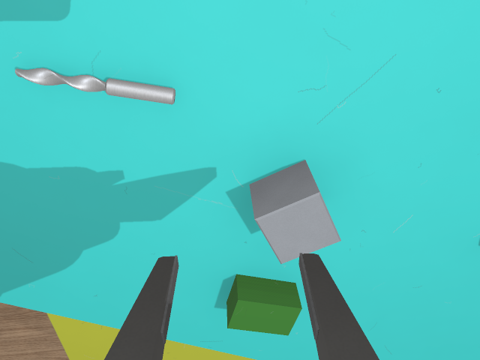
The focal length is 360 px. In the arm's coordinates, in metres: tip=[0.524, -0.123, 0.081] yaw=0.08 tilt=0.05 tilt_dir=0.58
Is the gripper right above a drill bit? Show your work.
Drill bit: pixel (100, 85)
Where the gripper would land: (230, 152)
Gap right in the image: about -0.063 m
Gap up in the image: about 0.042 m
Image right, in the arm's axes = (cos(yaw), sin(yaw)) = (cos(0.08), sin(0.08)) = (0.997, 0.080)
Image up, in the arm's axes = (-sin(yaw), cos(yaw)) = (-0.080, 0.997)
Move = gap right * image right + gap up * image up = -0.063 * (0.997, 0.080) + 0.042 * (-0.080, 0.997) = (-0.066, 0.037) m
Goal = tip + move = (0.524, -0.123) + (-0.066, 0.037) = (0.458, -0.086) m
Length of the move = sqrt((-0.066)^2 + 0.037^2) = 0.076 m
Lined up (within 0.02 m)? 0.076 >= 0.02, so no
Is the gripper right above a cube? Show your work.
Cube: pixel (292, 213)
Where the gripper would land: (230, 152)
Gap right in the image: about 0.030 m
Gap up in the image: about -0.018 m
Image right, in the arm's axes = (cos(yaw), sin(yaw)) = (cos(0.08), sin(0.08)) = (0.997, 0.080)
Image up, in the arm's axes = (-sin(yaw), cos(yaw)) = (-0.080, 0.997)
Move = gap right * image right + gap up * image up = 0.030 * (0.997, 0.080) + (-0.018) * (-0.080, 0.997) = (0.031, -0.016) m
Goal = tip + move = (0.524, -0.123) + (0.031, -0.016) = (0.555, -0.139) m
Length of the move = sqrt(0.031^2 + (-0.016)^2) = 0.035 m
Lined up (within 0.02 m)? 0.035 >= 0.02, so no
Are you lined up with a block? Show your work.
Block: pixel (262, 305)
Where the gripper would land: (230, 152)
Gap right in the image: about 0.018 m
Gap up in the image: about -0.104 m
Image right, in the arm's axes = (cos(yaw), sin(yaw)) = (cos(0.08), sin(0.08)) = (0.997, 0.080)
Image up, in the arm's axes = (-sin(yaw), cos(yaw)) = (-0.080, 0.997)
Move = gap right * image right + gap up * image up = 0.018 * (0.997, 0.080) + (-0.104) * (-0.080, 0.997) = (0.026, -0.102) m
Goal = tip + move = (0.524, -0.123) + (0.026, -0.102) = (0.550, -0.225) m
Length of the move = sqrt(0.026^2 + (-0.102)^2) = 0.105 m
Lined up (within 0.02 m)? 0.105 >= 0.02, so no
